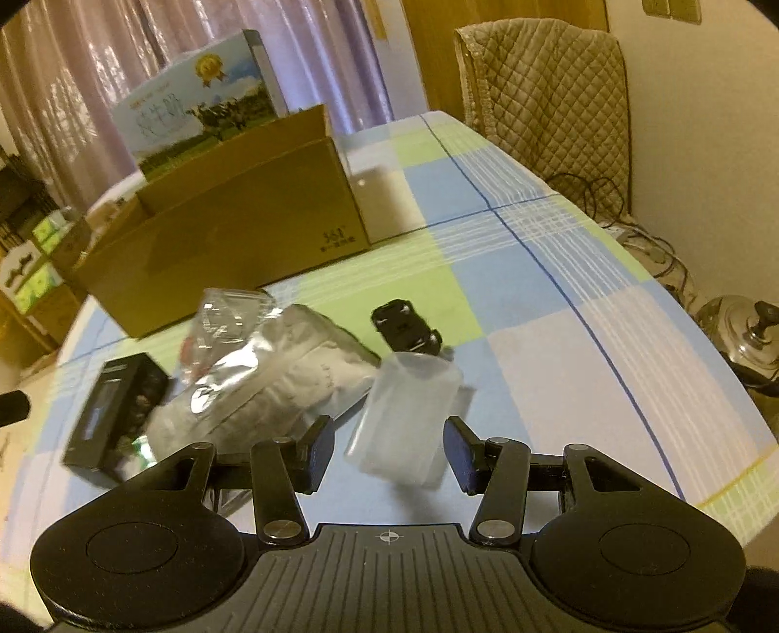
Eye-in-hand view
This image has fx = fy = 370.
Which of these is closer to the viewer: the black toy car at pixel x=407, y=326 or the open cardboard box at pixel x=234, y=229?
The black toy car.
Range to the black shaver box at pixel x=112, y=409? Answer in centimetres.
24.7 centimetres.
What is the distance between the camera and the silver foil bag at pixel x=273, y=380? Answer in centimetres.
22.2 centimetres.
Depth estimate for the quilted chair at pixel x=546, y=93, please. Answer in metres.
0.599 metres.
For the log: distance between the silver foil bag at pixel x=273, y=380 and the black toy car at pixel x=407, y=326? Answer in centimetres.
10.0 centimetres.
